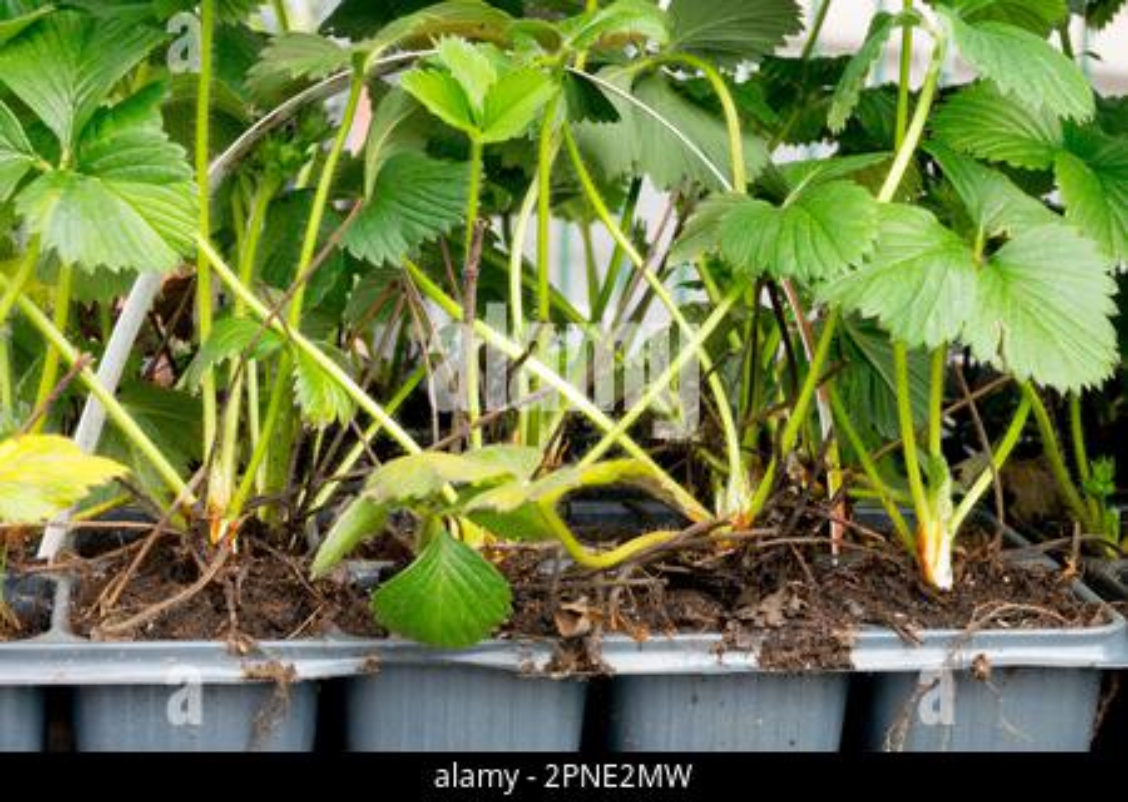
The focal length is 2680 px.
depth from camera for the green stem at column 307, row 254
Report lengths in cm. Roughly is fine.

56

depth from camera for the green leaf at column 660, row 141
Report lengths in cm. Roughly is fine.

59

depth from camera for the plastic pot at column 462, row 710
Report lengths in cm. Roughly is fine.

54

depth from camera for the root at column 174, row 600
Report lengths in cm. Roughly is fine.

54

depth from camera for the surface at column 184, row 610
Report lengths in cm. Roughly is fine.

54

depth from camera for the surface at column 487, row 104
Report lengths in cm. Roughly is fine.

53

